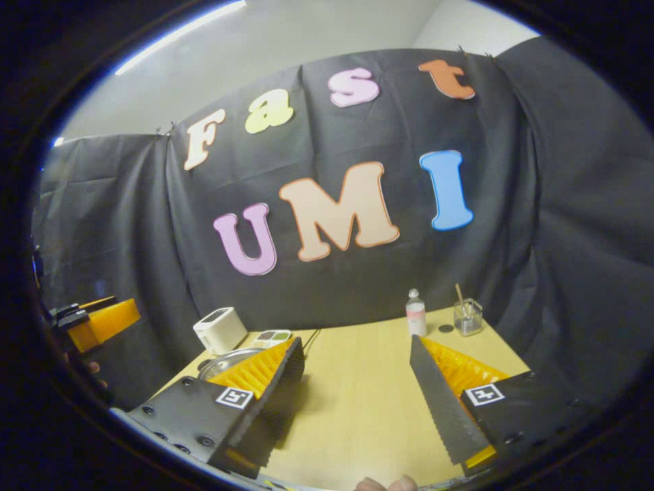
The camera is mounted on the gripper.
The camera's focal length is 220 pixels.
* **the small bottle at <415, 312> distance to camera:** 60.0 cm
* **camera-to-bare wooden table at <356, 389> distance:** 45.5 cm
* **the point at <405, 193> depth estimate:** 69.5 cm
* **the point at <255, 251> depth from viewpoint:** 82.5 cm
* **Distance (the bare wooden table at <356, 389>, the small bottle at <415, 312>):** 31.6 cm
* **the point at <288, 91> camera depth:** 70.1 cm
